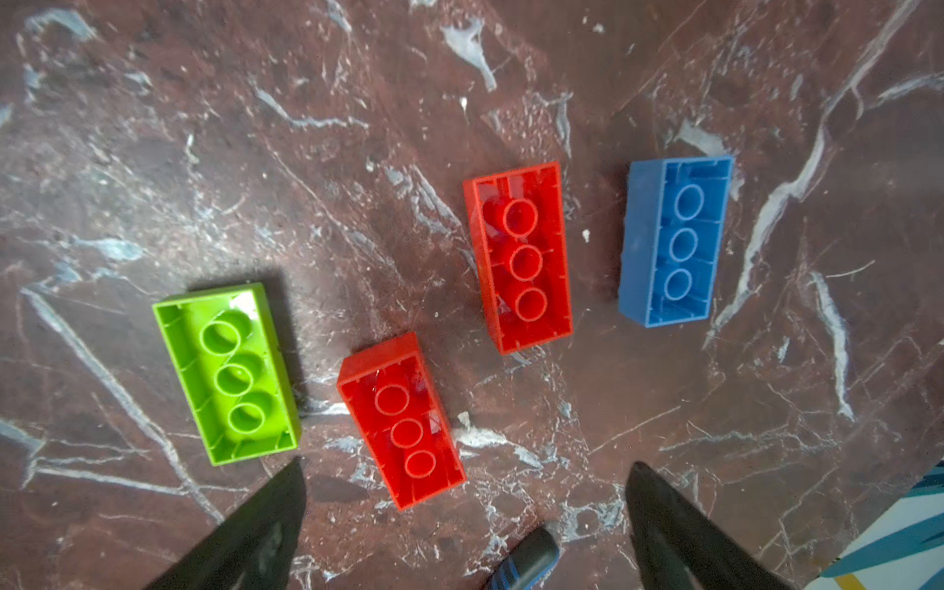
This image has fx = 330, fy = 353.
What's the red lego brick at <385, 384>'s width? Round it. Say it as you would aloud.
three centimetres

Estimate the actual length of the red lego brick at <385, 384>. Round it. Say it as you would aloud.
seven centimetres

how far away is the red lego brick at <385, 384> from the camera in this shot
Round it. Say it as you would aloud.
thirteen centimetres

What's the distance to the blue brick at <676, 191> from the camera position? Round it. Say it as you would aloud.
thirteen centimetres

